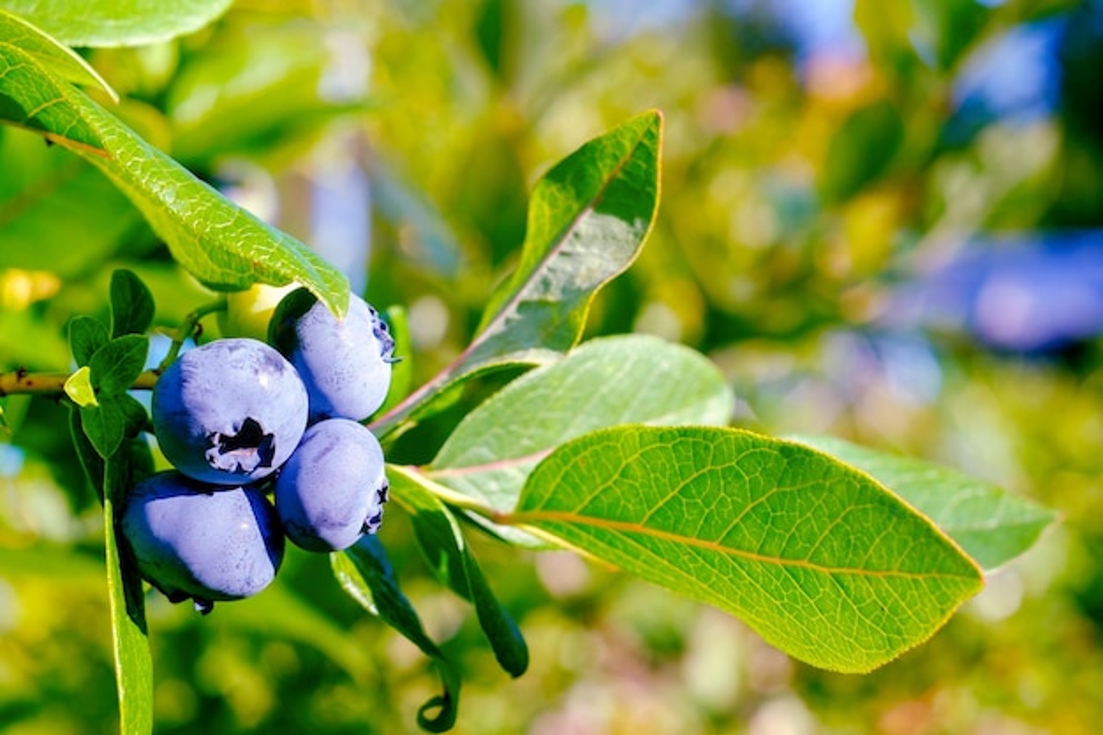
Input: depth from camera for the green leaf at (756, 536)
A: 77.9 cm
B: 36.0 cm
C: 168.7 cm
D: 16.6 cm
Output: D: 16.6 cm
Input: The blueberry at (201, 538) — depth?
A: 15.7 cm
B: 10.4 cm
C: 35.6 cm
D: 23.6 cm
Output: A: 15.7 cm
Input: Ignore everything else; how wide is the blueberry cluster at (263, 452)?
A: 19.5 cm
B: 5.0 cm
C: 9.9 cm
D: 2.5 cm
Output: D: 2.5 cm
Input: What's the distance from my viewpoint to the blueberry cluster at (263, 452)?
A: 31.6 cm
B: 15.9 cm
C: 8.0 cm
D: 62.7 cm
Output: B: 15.9 cm
